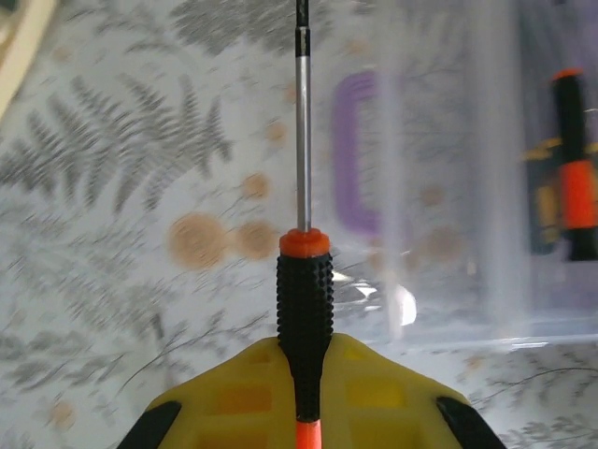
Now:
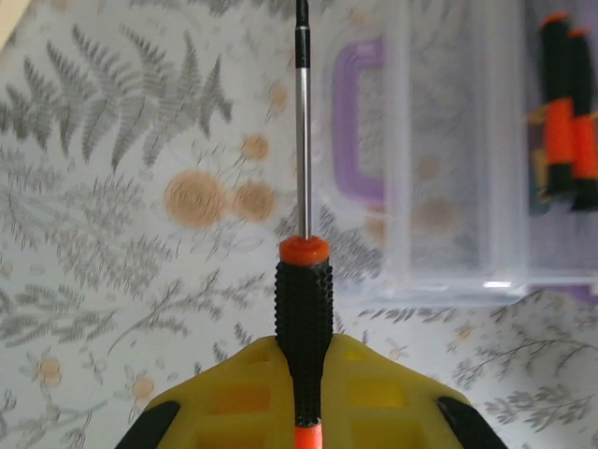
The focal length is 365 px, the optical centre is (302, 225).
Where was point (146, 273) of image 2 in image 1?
[152, 316]
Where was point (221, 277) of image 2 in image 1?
[226, 317]
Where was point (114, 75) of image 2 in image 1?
[114, 122]
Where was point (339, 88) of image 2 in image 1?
[338, 120]
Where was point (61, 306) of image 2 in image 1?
[72, 351]
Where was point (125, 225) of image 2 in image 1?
[131, 270]
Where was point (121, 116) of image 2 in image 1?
[122, 162]
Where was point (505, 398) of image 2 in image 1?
[520, 430]
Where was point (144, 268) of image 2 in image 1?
[150, 311]
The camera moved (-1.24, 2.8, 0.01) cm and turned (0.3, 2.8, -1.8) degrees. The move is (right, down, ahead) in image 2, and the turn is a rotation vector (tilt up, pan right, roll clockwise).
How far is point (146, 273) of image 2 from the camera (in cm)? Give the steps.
Match in image 1: (152, 316)
Lens distortion: small
With the camera's turn undone = (152, 316) rotated by (-0.3, -2.8, 1.8) degrees = (128, 315)
Parallax in y = 315 - 273 = 42 px
Pixels from centre = 315 - 225 = 90 px
Depth = (focal length × move down - pixels from centre × move ahead) / parallax = (365 × 2.8 - 90 × 0.01) / 42 = (1022 - 0.9) / 42 = 1021.1 / 42 = 24.3 cm
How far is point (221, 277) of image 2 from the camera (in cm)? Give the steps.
Match in image 1: (226, 317)
Lens distortion: small
With the camera's turn undone = (226, 317) rotated by (-0.3, -2.8, 1.8) degrees = (204, 317)
Parallax in y = 317 - 277 = 40 px
Pixels from centre = 317 - 225 = 92 px
Depth = (focal length × move down - pixels from centre × move ahead) / parallax = (365 × 2.8 - 92 × 0.01) / 40 = (1022 - 0.92) / 40 = 1021.08 / 40 = 25.5 cm
